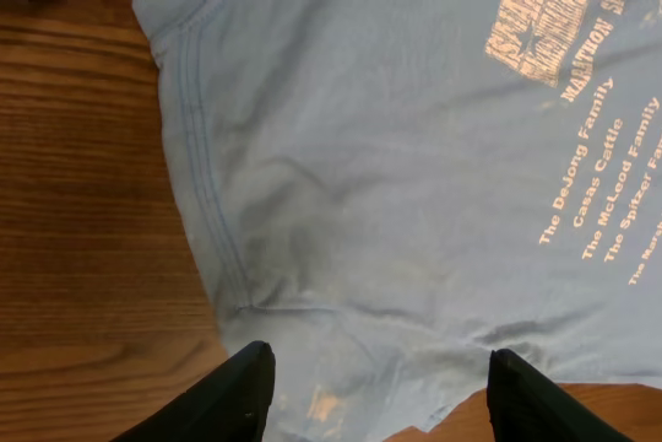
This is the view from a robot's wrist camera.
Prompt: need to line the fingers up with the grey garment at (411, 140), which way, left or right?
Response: Right.

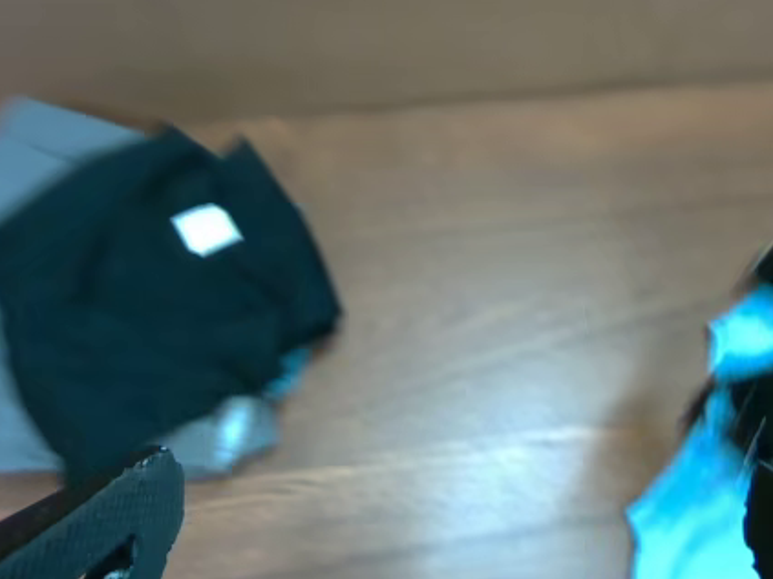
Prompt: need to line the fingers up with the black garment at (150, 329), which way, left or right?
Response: Left.

